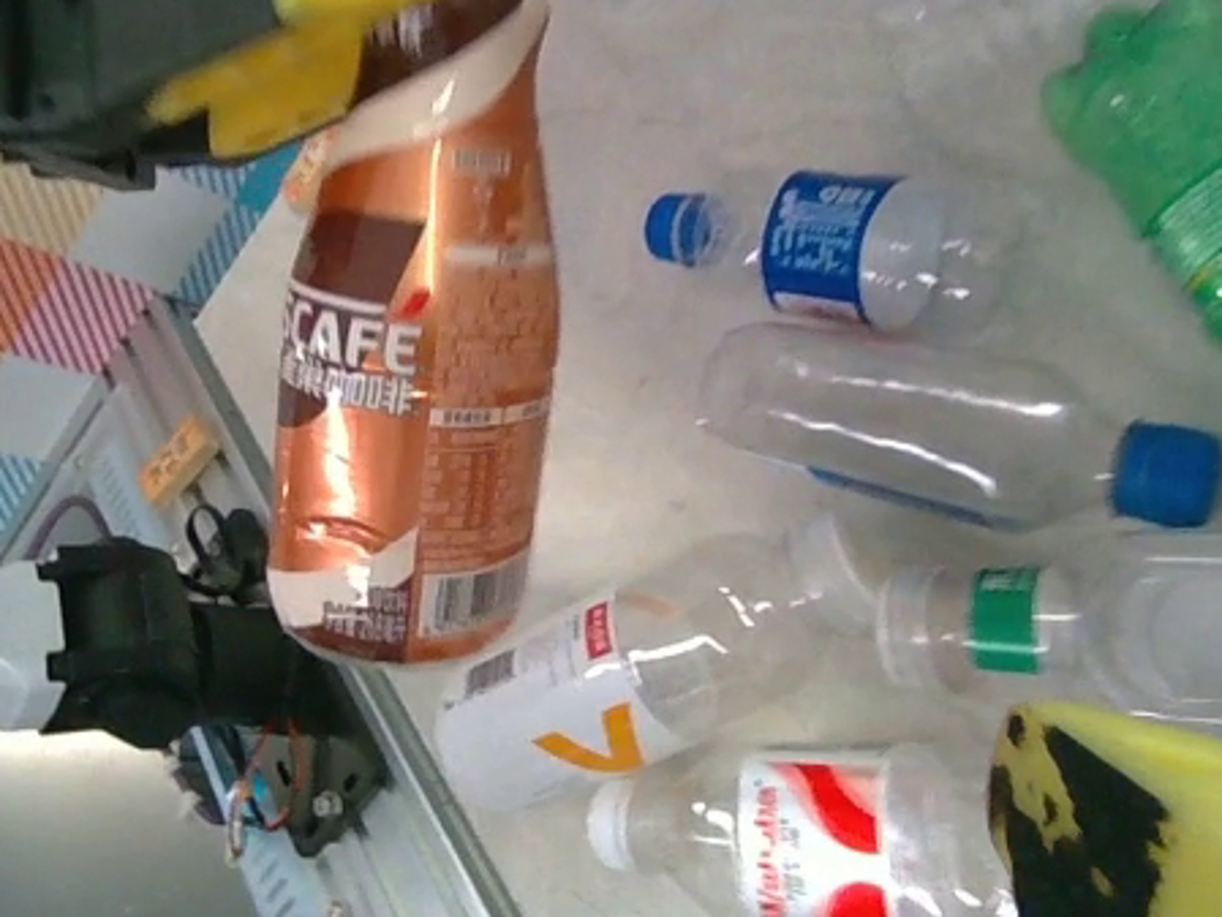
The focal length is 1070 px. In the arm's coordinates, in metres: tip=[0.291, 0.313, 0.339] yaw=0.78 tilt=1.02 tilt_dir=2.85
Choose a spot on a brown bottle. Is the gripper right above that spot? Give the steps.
Brown bottle: at (423, 300)
Going straight down, the gripper lands at: (1126, 778)
Error right in the picture ~ -0.057 m
Error up in the picture ~ 0.083 m
Picture right, in the arm's axes = (cos(yaw), sin(yaw)) = (cos(0.78), sin(0.78)) = (0.711, 0.703)
Picture up, in the arm's axes = (-sin(yaw), cos(yaw)) = (-0.703, 0.711)
Move = error right * picture right + error up * picture up = -0.057 * (0.711, 0.703) + 0.083 * (-0.703, 0.711) = (-0.099, 0.019) m
Target = tip + move = (0.291, 0.313) + (-0.099, 0.019) = (0.192, 0.332) m
Distance to move = sqrt((-0.099)**2 + 0.019**2) = 0.101 m
Lined up (within 0.02 m)? 0.101 >= 0.02, so no
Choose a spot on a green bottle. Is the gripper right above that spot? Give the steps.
Green bottle: at (1220, 153)
Going straight down, the gripper lands at: (1126, 778)
Error right in the picture ~ 0.070 m
Error up in the picture ~ 0.163 m
Picture right, in the arm's axes = (cos(yaw), sin(yaw)) = (cos(0.78), sin(0.78)) = (0.711, 0.703)
Picture up, in the arm's axes = (-sin(yaw), cos(yaw)) = (-0.703, 0.711)
Move = error right * picture right + error up * picture up = 0.070 * (0.711, 0.703) + 0.163 * (-0.703, 0.711) = (-0.065, 0.165) m
Target = tip + move = (0.291, 0.313) + (-0.065, 0.165) = (0.226, 0.478) m
Distance to move = sqrt((-0.065)**2 + 0.165**2) = 0.177 m
Lined up (within 0.02 m)? 0.177 >= 0.02, so no
